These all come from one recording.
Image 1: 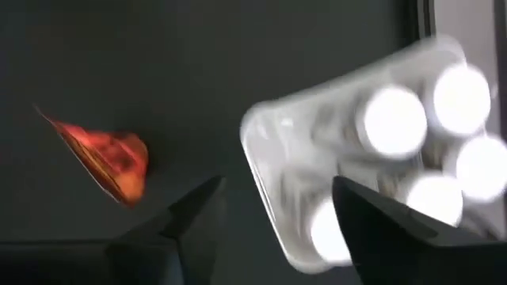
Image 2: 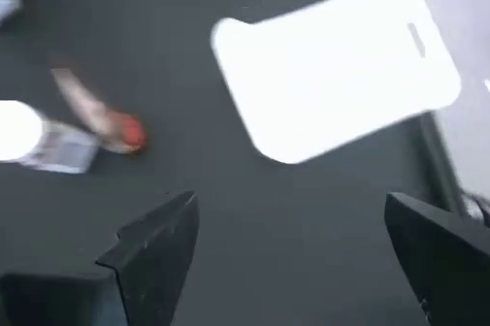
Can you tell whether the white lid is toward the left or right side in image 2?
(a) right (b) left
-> b
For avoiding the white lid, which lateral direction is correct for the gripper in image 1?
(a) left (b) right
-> a
